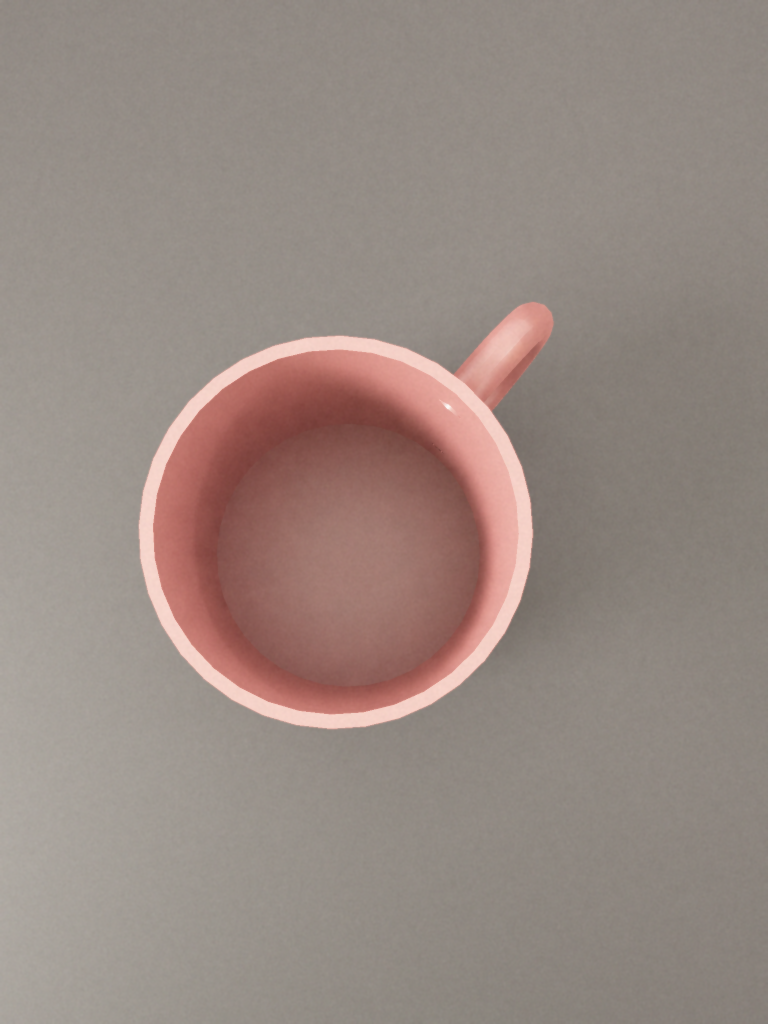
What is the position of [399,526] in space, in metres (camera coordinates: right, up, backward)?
(0.005, -0.004, -0.390)

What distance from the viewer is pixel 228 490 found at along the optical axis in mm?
380

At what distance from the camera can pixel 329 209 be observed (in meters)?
0.402

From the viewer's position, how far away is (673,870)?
0.386 meters

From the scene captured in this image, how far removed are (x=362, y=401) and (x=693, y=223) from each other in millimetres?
130

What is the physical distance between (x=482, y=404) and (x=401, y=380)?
1.17 inches

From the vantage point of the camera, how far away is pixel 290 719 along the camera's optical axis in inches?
10.89

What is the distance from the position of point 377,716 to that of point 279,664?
11.4 cm

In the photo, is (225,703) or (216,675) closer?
(216,675)

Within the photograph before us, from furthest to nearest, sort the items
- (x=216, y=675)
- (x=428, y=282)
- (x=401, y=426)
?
(x=428, y=282) → (x=401, y=426) → (x=216, y=675)

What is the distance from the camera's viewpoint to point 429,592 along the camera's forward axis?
38.8cm

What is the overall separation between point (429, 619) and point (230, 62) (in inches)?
7.29

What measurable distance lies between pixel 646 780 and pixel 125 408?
0.638 feet

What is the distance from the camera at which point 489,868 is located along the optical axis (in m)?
0.386

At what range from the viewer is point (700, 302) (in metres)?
0.400

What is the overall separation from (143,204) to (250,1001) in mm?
244

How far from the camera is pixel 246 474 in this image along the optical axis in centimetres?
39.1

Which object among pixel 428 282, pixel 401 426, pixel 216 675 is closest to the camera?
pixel 216 675

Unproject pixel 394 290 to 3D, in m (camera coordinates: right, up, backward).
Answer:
(0.003, 0.069, -0.400)

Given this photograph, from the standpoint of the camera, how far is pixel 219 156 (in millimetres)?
403

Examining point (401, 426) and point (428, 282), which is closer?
point (401, 426)

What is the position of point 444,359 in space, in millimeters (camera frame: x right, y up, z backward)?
(19, 47, -398)
